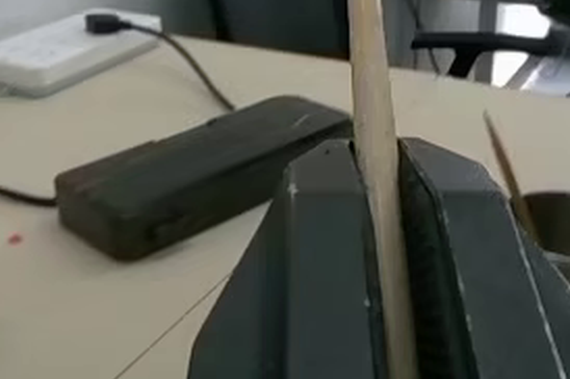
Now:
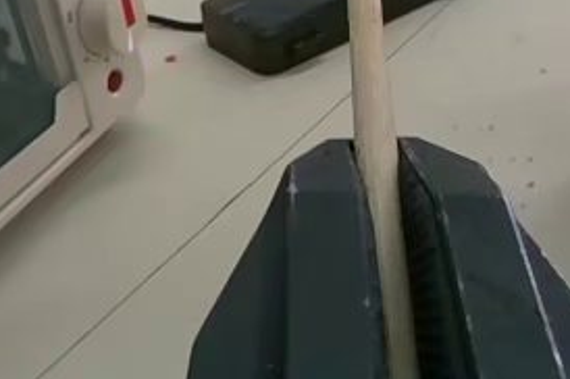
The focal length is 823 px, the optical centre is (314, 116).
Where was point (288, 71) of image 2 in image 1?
[149, 257]
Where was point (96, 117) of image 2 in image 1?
out of view
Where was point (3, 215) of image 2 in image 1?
out of view
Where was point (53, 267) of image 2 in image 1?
out of view
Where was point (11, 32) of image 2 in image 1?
out of view
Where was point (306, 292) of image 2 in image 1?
on the gripper
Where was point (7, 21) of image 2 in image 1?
out of view
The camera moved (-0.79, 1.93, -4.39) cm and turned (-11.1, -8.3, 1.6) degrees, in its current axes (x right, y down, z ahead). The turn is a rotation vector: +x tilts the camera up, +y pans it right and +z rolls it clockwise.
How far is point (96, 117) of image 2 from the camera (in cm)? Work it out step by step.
In image 1: out of view, so can't triangulate
Estimated depth ≈ 42.4 cm
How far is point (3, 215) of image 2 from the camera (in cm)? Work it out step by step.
In image 1: out of view, so can't triangulate
Estimated depth ≈ 37.4 cm
